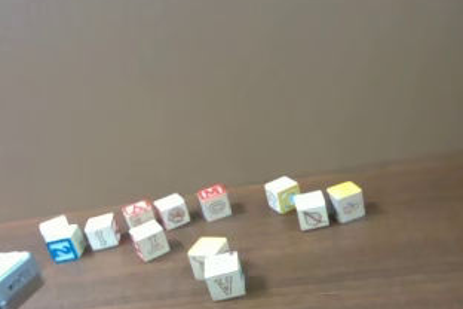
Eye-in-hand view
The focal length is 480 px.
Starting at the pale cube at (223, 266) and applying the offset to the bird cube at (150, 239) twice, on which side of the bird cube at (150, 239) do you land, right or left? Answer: left
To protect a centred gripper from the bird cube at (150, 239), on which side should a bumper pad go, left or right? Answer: left
